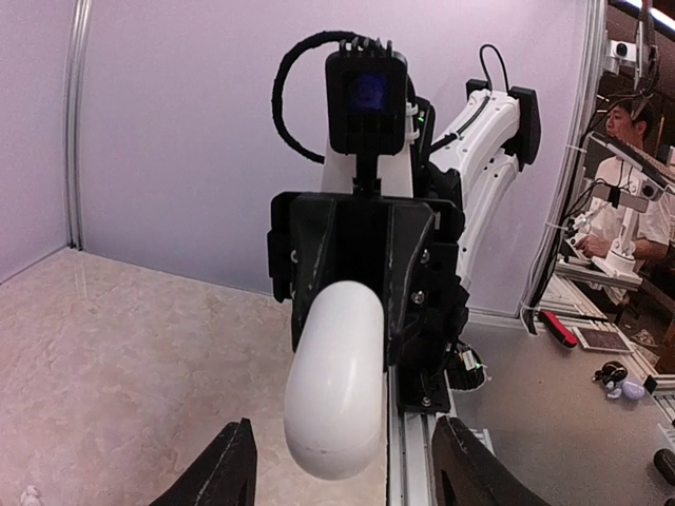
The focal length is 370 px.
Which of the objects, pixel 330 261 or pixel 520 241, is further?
pixel 520 241

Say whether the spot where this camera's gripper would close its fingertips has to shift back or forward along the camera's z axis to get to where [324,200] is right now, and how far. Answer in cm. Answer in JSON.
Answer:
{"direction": "forward", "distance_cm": 8.2}

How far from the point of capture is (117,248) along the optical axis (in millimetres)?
752

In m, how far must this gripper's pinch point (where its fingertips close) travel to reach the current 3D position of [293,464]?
0.299

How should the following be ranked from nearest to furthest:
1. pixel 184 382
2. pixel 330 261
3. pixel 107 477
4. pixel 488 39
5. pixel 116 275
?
pixel 330 261
pixel 107 477
pixel 184 382
pixel 488 39
pixel 116 275

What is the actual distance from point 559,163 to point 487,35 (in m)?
0.269

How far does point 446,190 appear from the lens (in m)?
0.290

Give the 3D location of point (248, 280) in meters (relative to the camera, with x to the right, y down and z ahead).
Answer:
(-0.184, 0.056, 0.743)

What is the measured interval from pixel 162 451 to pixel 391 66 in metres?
0.386

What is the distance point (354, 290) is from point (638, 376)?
2.427 ft

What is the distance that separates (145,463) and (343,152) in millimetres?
345

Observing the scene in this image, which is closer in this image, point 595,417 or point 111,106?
point 595,417

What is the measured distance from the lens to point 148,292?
0.592 metres

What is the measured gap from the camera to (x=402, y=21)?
0.543 m

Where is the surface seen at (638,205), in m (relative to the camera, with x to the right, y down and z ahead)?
(0.615, -0.100, 0.587)

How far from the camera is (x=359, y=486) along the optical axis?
32.3 centimetres

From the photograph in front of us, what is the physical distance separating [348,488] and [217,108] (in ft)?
2.073

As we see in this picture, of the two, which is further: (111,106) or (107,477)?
(111,106)

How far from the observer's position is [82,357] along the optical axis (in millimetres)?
404

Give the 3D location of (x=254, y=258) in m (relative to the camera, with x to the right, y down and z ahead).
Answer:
(-0.166, 0.010, 0.725)

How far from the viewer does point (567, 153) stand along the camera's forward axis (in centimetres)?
58.0

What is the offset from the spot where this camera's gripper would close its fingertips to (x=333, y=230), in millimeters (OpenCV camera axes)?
(-3, -61, 68)

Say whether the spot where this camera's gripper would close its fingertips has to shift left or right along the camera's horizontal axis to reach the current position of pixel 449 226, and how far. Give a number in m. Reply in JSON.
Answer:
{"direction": "right", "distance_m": 0.057}

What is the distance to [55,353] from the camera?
1.292 ft

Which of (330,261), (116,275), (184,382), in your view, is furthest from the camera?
(116,275)

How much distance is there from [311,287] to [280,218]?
0.075 meters

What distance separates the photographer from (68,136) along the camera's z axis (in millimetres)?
642
